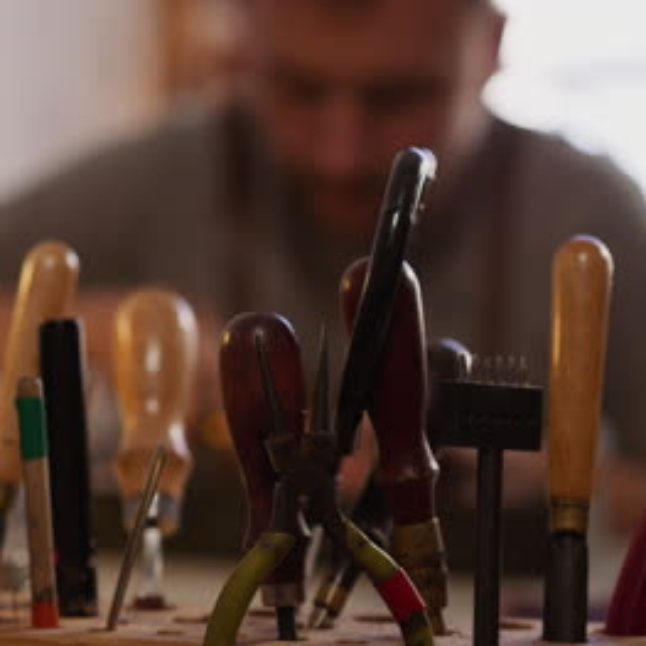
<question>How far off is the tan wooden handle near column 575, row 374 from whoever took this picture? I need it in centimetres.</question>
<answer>83.9 centimetres.</answer>
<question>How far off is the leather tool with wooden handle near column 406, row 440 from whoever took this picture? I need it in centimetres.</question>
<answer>82.6 centimetres.</answer>
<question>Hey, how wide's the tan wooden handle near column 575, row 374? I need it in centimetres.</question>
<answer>1.8 centimetres.</answer>
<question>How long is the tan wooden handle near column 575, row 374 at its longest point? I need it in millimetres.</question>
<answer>104 millimetres.</answer>
